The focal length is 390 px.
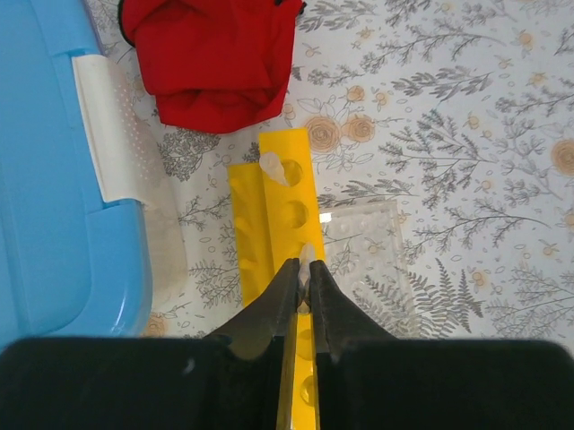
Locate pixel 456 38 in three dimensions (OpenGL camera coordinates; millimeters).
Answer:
(184, 192, -408)

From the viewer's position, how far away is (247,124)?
1.247 feet

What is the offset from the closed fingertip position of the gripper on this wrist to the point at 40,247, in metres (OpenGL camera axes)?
(-0.129, 0.004, -0.048)

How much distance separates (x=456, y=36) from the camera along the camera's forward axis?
40.8 cm

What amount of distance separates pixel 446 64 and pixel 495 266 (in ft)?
0.720

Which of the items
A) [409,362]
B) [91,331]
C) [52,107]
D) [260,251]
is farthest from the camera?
[260,251]

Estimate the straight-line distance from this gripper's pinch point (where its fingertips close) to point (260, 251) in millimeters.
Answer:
205

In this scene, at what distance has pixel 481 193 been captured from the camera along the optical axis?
380mm

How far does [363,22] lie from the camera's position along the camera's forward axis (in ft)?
1.356

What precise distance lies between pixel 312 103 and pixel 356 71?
0.060m

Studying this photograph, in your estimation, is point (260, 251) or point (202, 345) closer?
point (202, 345)

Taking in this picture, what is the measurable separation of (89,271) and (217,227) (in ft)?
0.633

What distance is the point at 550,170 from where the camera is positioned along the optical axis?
1.252 ft

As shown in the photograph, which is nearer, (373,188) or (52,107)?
(52,107)

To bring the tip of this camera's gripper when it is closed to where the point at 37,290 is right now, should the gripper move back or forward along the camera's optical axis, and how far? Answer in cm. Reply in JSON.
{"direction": "forward", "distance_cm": 4.5}

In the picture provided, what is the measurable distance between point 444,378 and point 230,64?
363mm

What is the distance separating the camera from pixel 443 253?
37.2cm

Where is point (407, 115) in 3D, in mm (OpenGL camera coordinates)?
(126, 104, -395)

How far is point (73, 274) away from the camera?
193 mm

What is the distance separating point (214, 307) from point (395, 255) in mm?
181

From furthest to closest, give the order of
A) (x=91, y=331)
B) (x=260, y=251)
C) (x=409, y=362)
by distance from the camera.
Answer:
(x=260, y=251) → (x=91, y=331) → (x=409, y=362)

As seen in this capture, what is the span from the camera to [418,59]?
1.328 ft

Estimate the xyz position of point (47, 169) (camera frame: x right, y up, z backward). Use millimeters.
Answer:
(-122, 23, -203)

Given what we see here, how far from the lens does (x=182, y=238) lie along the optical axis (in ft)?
1.254

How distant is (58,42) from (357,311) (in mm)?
215

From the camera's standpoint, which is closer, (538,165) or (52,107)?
(52,107)

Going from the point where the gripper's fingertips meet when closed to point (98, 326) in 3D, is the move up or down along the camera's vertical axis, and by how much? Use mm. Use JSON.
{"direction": "down", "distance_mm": 32}
